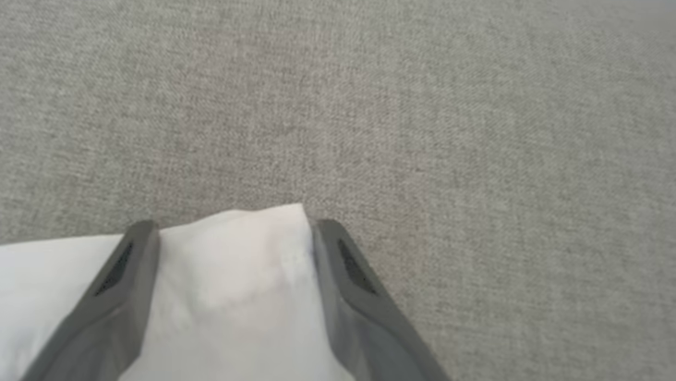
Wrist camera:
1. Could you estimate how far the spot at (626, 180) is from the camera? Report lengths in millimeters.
About 130 mm.
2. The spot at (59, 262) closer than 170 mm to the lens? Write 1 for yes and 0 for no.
1
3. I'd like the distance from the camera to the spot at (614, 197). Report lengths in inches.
Estimated at 5.0 in.
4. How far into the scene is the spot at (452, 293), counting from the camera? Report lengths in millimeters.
About 103 mm.
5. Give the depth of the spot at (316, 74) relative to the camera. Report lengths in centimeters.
Approximately 11.4 cm.
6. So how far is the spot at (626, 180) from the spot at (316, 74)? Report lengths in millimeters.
I get 84 mm.
